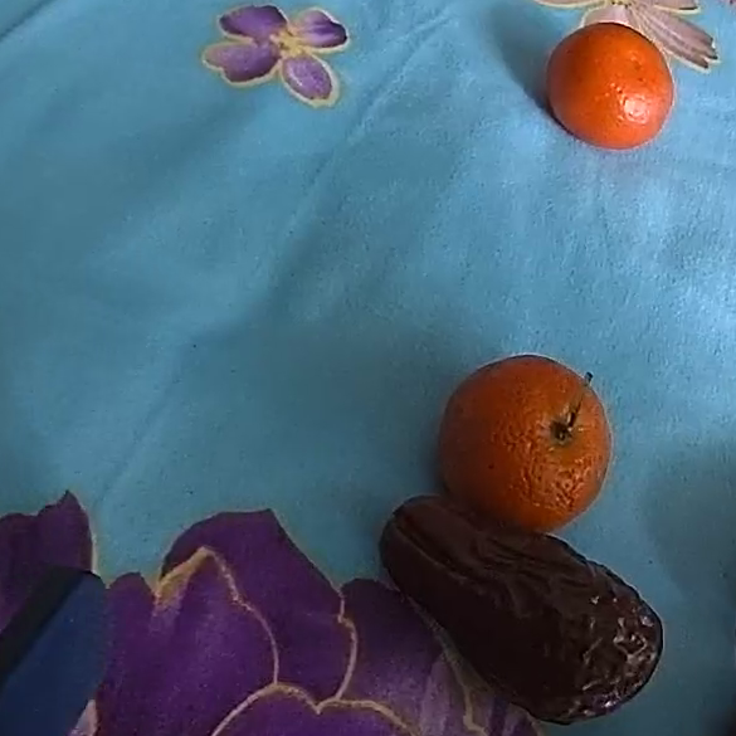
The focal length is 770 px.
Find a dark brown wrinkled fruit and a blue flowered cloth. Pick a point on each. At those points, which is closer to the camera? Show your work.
Dark brown wrinkled fruit: pixel (544, 623), depth ≈ 11.9 cm
Blue flowered cloth: pixel (96, 191), depth ≈ 15.9 cm
Depths: 11.9 < 15.9
Answer: dark brown wrinkled fruit
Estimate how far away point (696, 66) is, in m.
0.253
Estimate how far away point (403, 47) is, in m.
0.211
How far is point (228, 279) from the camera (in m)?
0.159
